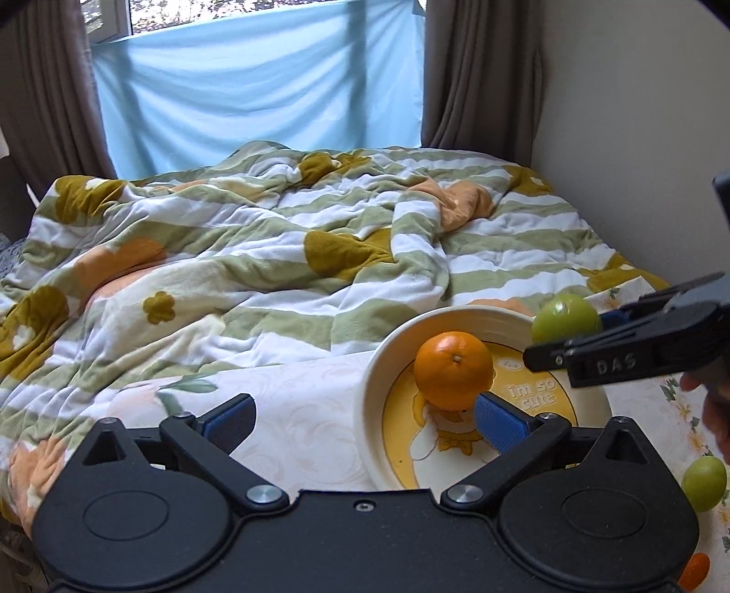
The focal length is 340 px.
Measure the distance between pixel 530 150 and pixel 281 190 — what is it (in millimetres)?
964

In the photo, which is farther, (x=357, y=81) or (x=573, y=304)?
(x=357, y=81)

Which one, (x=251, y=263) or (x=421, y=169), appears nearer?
(x=251, y=263)

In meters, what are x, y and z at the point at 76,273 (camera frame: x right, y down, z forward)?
(-0.637, -0.101, 0.546)

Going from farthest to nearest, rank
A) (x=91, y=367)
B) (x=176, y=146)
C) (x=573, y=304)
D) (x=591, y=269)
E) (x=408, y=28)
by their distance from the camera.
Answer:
(x=176, y=146) → (x=408, y=28) → (x=591, y=269) → (x=91, y=367) → (x=573, y=304)

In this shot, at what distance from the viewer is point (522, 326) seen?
267 mm

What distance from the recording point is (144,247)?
615 millimetres

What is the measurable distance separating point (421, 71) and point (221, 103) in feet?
2.53

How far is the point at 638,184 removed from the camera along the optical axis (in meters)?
0.66

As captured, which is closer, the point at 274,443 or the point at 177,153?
the point at 274,443

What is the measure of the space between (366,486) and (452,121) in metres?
1.26

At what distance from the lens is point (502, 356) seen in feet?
0.89

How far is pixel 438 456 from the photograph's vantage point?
0.22 m

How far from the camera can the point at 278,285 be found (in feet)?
1.98

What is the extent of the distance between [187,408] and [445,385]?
8.02 inches

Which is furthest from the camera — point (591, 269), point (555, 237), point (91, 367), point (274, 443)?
point (555, 237)

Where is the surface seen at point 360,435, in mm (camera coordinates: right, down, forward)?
(-3, 72, 201)

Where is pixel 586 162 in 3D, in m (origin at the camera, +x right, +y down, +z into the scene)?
(0.714, -0.505, 0.840)

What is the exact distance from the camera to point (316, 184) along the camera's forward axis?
35.13 inches

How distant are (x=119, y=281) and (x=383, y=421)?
2.084ft

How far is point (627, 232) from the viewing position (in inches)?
29.74

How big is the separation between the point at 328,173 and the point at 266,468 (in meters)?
0.89

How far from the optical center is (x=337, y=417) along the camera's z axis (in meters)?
0.25
